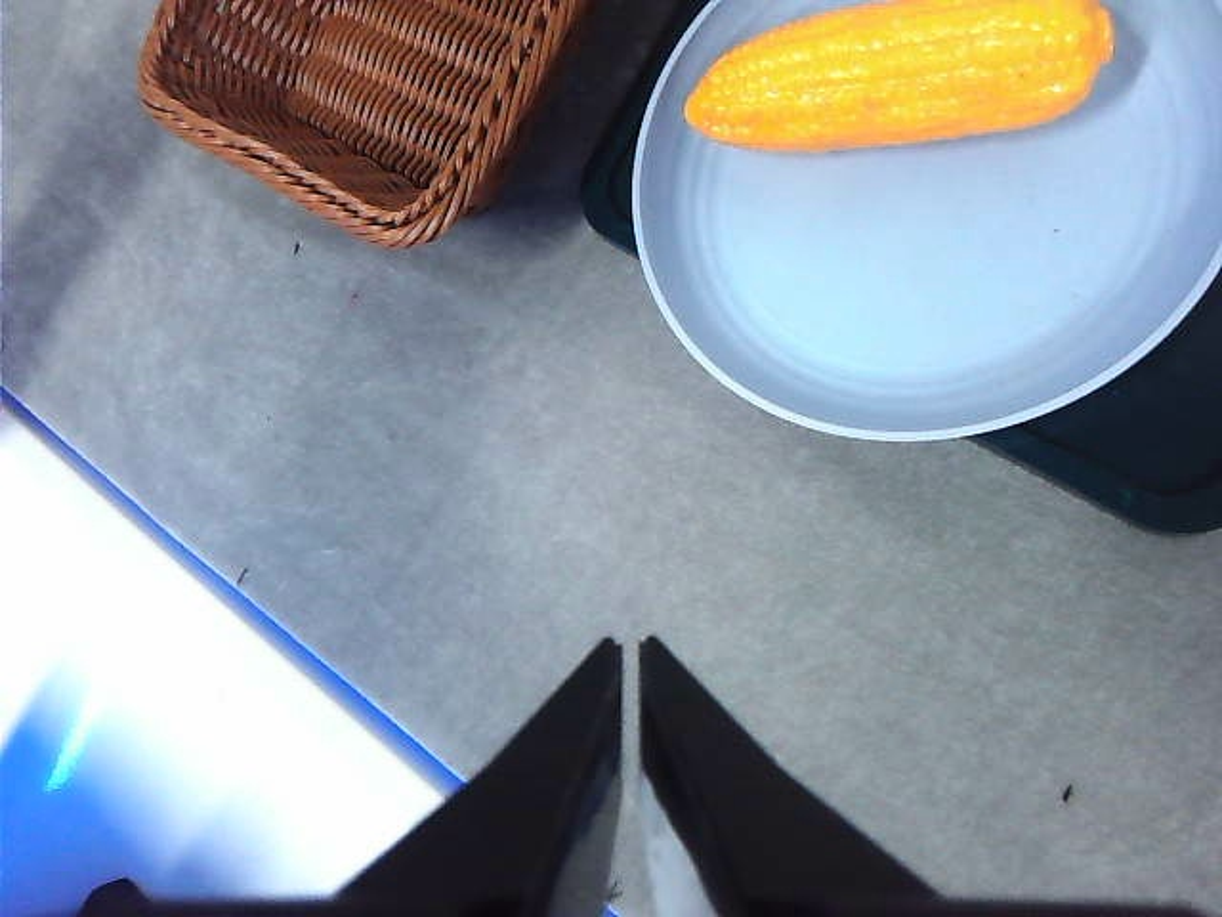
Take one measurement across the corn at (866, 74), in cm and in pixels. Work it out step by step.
Physical size ≈ 13.5 cm
Opposite edges: (695, 89), (1112, 53)
Size in pixels = sqrt((1112 - 695)^2 + (89 - 53)^2) = 419 px
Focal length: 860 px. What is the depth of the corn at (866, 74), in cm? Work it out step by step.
Depth = focal length * physical size / size in pixels = 860 * 13.5 / 419 = 27.7 cm
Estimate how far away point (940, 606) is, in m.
0.296
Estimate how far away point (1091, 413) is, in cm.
28.6
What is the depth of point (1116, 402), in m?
0.284
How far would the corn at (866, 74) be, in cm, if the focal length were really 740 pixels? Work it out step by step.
Depth = focal length * physical size / size in pixels = 740 * 13.5 / 419 = 23.8 cm
